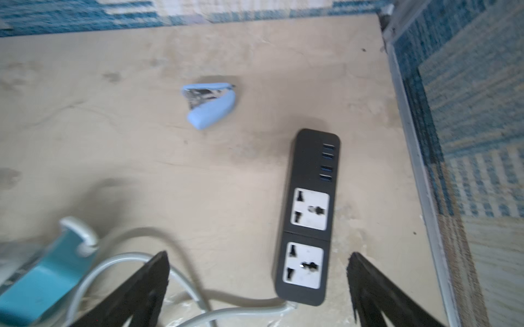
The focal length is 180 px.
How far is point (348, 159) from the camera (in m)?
0.229
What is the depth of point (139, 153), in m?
0.225
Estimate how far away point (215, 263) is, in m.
0.204
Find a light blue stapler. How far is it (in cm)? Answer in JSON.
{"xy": [209, 104], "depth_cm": 21.1}
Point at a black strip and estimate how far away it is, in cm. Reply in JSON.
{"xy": [309, 215], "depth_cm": 18.8}
